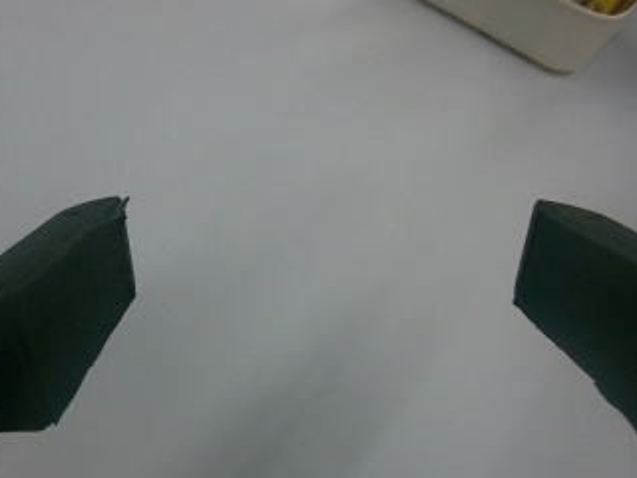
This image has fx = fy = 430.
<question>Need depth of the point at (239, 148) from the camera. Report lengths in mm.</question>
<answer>244</answer>
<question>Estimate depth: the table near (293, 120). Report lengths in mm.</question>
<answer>265</answer>
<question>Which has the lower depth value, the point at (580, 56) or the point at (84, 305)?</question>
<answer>point at (84, 305)</answer>
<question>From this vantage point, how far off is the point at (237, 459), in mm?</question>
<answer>155</answer>
